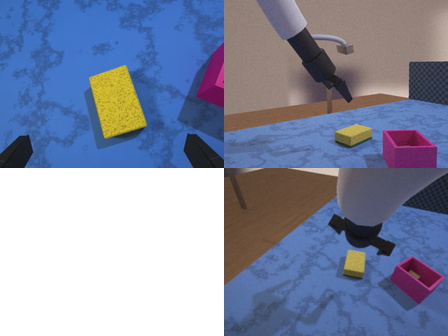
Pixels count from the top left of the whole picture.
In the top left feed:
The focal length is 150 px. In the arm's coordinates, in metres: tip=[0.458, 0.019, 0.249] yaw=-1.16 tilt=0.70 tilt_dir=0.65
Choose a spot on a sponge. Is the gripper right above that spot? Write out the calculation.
Sponge: pixel (117, 102)
Spot straight below the gripper: (127, 134)
Gap right in the image ≈ -0.011 m
Gap up in the image ≈ 0.048 m
Image right, in the arm's axes = (cos(yaw), sin(yaw)) = (cos(-1.16), sin(-1.16)) = (0.399, -0.917)
Image up, in the arm's axes = (-sin(yaw), cos(yaw)) = (0.917, 0.399)
Move = gap right × image right + gap up × image up = -0.011 × (0.399, -0.917) + 0.048 × (0.917, 0.399) = (0.040, 0.029) m
New position = tip + move = (0.458, 0.019) + (0.040, 0.029) = (0.498, 0.048) m
Length of the move = √(0.040² + 0.029²) = 0.049 m
Lined up (within 0.02 m)? 0.049 ≥ 0.02, so no
